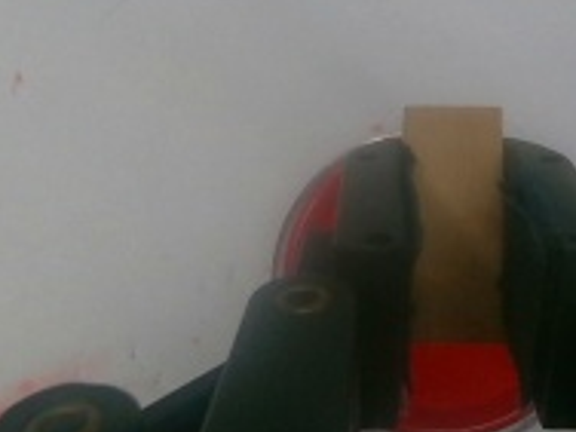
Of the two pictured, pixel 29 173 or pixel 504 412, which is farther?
pixel 29 173

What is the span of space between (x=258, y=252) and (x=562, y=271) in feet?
0.363

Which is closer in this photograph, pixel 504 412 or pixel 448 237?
pixel 448 237

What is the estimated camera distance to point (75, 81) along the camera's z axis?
0.641 ft

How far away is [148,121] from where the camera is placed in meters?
0.191

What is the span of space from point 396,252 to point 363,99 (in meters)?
0.117

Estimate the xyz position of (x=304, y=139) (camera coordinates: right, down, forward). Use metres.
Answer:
(0.005, -0.022, 0.187)

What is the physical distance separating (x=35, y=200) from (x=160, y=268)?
1.49 inches

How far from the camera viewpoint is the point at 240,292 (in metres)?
0.175

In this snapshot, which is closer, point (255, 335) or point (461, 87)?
point (255, 335)

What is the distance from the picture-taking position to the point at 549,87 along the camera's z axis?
0.189 m

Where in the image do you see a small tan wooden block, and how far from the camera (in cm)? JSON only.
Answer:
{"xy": [454, 197], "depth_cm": 9.9}

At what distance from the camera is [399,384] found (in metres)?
0.082

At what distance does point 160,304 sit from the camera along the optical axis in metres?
0.175

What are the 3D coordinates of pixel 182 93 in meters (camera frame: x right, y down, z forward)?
(-0.029, -0.035, 0.193)

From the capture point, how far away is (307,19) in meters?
0.199

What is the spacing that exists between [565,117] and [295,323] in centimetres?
14.5

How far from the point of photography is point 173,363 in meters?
0.171
